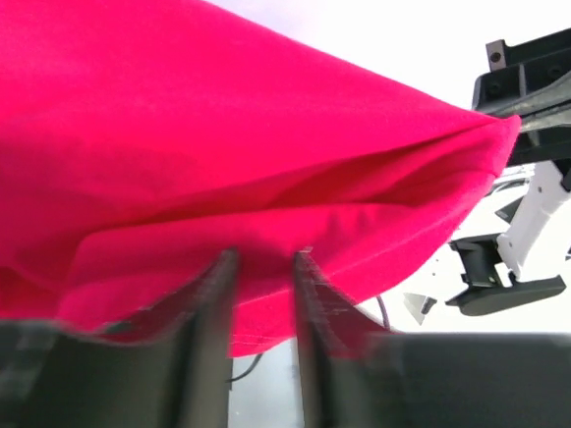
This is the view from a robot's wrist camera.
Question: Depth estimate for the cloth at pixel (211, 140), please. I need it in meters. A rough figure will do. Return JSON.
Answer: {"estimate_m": 0.15}

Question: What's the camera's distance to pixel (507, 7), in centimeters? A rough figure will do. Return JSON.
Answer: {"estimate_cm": 55}

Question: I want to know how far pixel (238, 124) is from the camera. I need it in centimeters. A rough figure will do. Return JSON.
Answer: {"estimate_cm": 15}

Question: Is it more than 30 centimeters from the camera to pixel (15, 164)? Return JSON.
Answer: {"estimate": false}

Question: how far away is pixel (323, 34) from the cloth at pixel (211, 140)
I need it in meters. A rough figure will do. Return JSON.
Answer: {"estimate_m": 0.48}

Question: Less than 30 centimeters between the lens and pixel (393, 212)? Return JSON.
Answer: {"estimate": true}

